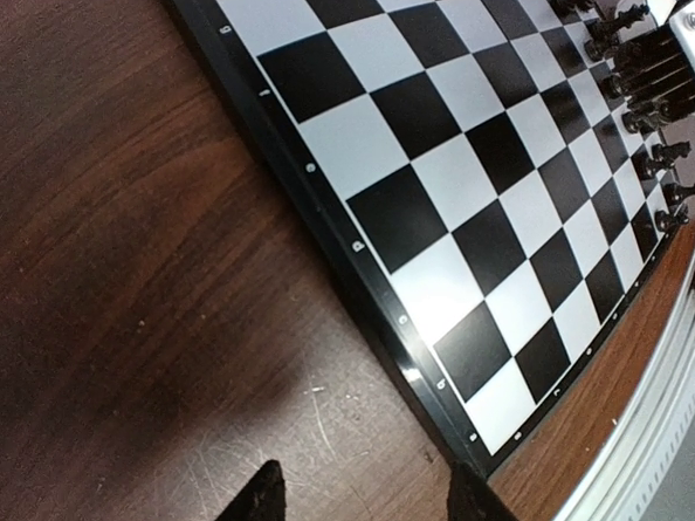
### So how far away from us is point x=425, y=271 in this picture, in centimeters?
Looks like 14.5 cm.

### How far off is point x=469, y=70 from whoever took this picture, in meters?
0.160 m, roughly.

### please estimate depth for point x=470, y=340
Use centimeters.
Somewhere near 15.1 cm.

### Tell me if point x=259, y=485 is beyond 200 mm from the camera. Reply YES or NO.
NO.

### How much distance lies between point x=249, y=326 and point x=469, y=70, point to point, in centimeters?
They're about 14.4 cm apart.

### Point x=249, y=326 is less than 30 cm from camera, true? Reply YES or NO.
YES.

